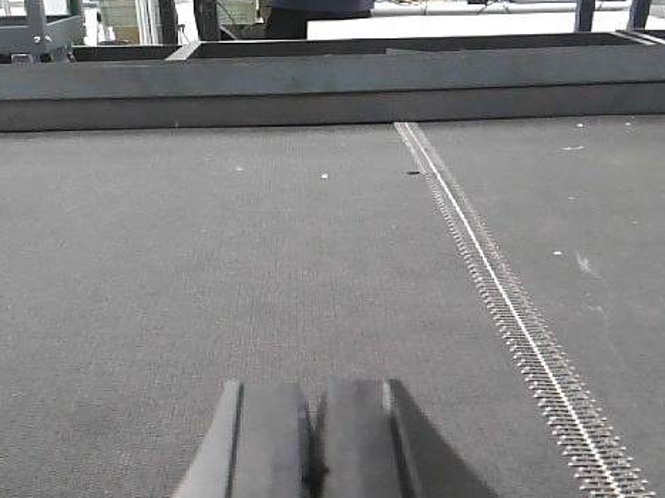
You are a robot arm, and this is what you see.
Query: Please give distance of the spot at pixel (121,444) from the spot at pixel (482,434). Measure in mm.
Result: It comes to 168 mm.
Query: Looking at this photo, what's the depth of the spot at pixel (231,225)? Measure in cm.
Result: Close to 57.8 cm.
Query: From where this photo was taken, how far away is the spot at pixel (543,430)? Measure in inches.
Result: Estimated at 13.1 in.
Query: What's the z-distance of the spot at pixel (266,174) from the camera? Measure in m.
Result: Approximately 0.699 m.
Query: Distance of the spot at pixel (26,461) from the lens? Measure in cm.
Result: About 32.0 cm.
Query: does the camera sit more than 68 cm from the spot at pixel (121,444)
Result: No
